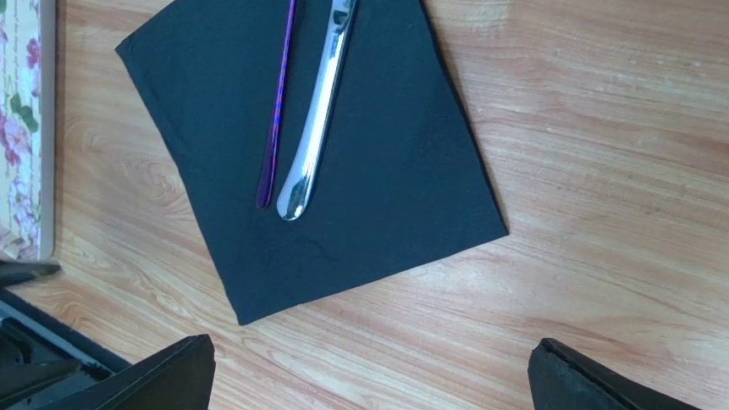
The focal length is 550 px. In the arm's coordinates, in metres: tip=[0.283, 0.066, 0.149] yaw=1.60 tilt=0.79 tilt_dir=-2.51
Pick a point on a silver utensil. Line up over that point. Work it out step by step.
Silver utensil: at (293, 200)
Where the gripper would land: (511, 257)
Gap right in the picture ≈ -0.130 m
Gap up in the picture ≈ 0.022 m
Picture right, in the arm's axes = (cos(yaw), sin(yaw)) = (cos(1.60), sin(1.60)) = (-0.029, 1.000)
Picture up, in the arm's axes = (-sin(yaw), cos(yaw)) = (-1.000, -0.029)
Move = gap right × picture right + gap up × picture up = -0.130 × (-0.029, 1.000) + 0.022 × (-1.000, -0.029) = (-0.018, -0.131) m
Target = tip + move = (0.283, 0.066) + (-0.018, -0.131) = (0.265, -0.065) m
Length of the move = √((-0.018)² + (-0.131)²) = 0.132 m
Lined up to begin with (within 0.02 m)? 0.132 ≥ 0.02, so no
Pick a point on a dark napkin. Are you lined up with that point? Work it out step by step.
Dark napkin: at (401, 210)
Where the gripper would land: (511, 257)
Gap right in the picture ≈ -0.058 m
Gap up in the picture ≈ 0.020 m
Picture right, in the arm's axes = (cos(yaw), sin(yaw)) = (cos(1.60), sin(1.60)) = (-0.029, 1.000)
Picture up, in the arm's axes = (-sin(yaw), cos(yaw)) = (-1.000, -0.029)
Move = gap right × picture right + gap up × picture up = -0.058 × (-0.029, 1.000) + 0.020 × (-1.000, -0.029) = (-0.018, -0.059) m
Target = tip + move = (0.283, 0.066) + (-0.018, -0.059) = (0.265, 0.007) m
Length of the move = √((-0.018)² + (-0.059)²) = 0.062 m
Lined up (within 0.02 m)? 0.062 ≥ 0.02, so no
